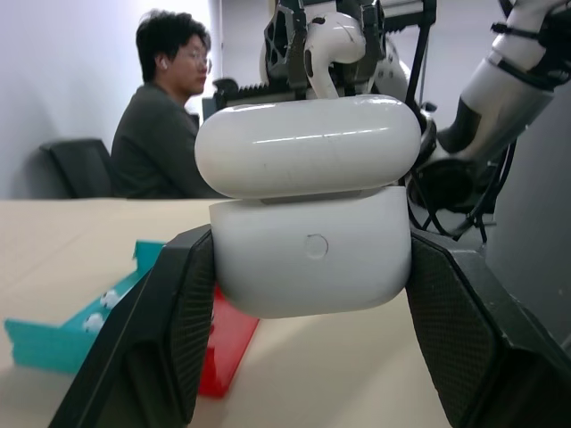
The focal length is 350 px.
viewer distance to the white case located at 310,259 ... 8.5 cm
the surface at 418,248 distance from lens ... 8.8 cm
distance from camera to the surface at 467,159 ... 35.9 cm
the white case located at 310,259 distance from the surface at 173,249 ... 3.2 cm
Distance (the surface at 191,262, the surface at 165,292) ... 1.0 cm
